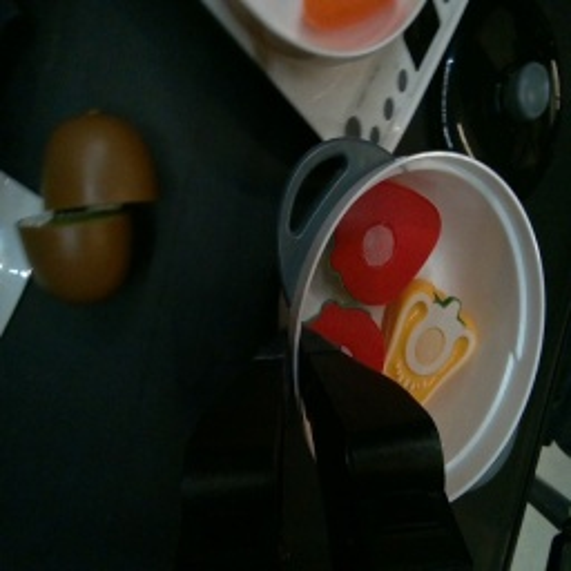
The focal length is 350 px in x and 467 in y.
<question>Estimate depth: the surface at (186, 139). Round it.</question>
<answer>Depth: 18cm.</answer>
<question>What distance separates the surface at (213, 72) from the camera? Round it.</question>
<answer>I'd estimate 18cm.</answer>
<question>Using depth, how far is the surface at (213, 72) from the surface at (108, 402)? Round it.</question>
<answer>Around 14cm.</answer>
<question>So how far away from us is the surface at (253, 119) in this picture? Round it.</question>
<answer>I'd say 19cm.</answer>
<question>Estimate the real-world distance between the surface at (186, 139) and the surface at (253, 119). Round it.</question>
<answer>My estimate is 4cm.</answer>
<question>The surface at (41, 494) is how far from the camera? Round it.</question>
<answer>It's 17cm away.</answer>
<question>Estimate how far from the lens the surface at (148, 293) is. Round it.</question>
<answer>18cm from the camera.</answer>
